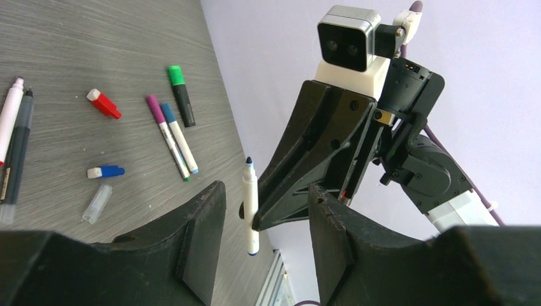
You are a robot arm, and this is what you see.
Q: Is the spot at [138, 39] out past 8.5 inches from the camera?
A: Yes
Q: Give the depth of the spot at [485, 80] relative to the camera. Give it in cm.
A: About 59.1 centimetres
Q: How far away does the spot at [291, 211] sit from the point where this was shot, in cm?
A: About 20.0 centimetres
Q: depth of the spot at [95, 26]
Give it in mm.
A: About 337 millimetres
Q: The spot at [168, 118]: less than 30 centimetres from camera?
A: No
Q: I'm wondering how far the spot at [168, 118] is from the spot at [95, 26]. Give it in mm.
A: About 148 millimetres
